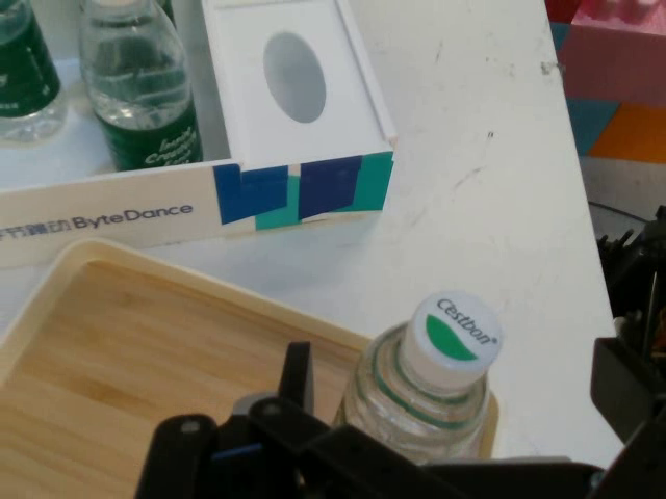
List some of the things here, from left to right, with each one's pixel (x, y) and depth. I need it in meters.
1. clear plastic water bottle: [32, 101]; 0.446 m
2. wooden tray: [117, 342]; 0.405 m
3. clear plastic water bottle: [134, 72]; 0.343 m
4. white ByteDance box: [308, 125]; 0.411 m
5. clear plastic water bottle: [420, 389]; 0.235 m
6. pink box: [620, 57]; 0.989 m

